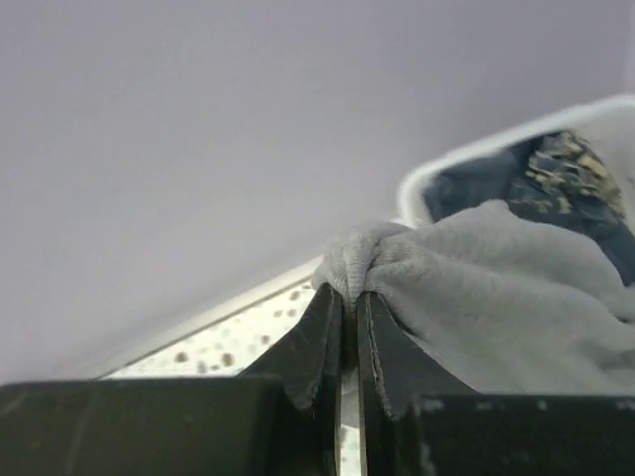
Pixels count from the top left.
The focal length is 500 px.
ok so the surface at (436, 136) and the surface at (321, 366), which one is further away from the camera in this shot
The surface at (436, 136) is the farther one.
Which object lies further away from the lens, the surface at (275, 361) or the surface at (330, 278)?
Farther: the surface at (330, 278)
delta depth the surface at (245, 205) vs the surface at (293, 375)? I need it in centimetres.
Estimated 46.8 centimetres.
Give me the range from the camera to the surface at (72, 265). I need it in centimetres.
It's 56.0 centimetres away.
